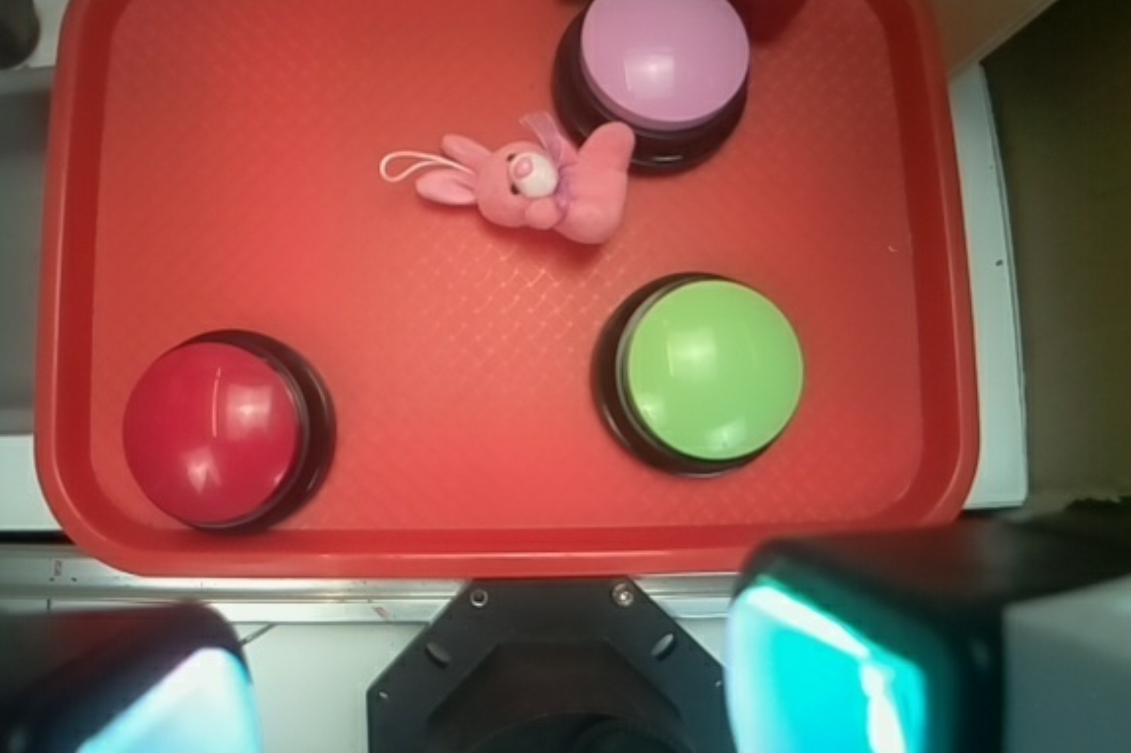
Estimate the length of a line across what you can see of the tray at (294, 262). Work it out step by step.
Physical size: about 40.5 cm
Edges: (44, 252), (964, 252)
Size in pixels = 964 - 44 = 920 px
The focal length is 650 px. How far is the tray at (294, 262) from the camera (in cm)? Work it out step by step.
Distance = focal length * physical size / size in pixels = 650 * 40.5 / 920 = 28.6 cm
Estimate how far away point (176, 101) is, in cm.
28.6
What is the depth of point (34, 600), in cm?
27.9
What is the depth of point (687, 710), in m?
0.264
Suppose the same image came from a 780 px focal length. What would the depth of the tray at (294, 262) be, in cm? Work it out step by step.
Distance = focal length * physical size / size in pixels = 780 * 40.5 / 920 = 34.3 cm
